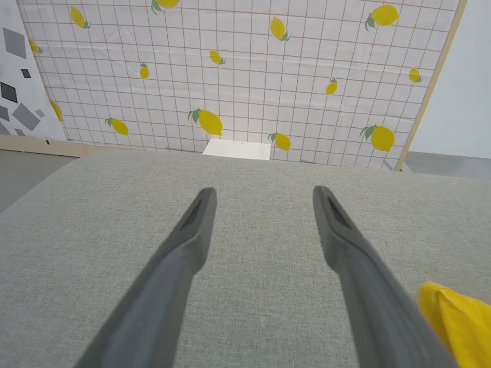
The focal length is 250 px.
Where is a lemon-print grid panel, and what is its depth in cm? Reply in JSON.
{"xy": [245, 67], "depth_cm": 77.3}
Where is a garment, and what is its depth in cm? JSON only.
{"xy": [463, 321], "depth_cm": 16.1}
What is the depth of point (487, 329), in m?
0.156
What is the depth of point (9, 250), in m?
0.230
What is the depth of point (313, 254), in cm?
23.5
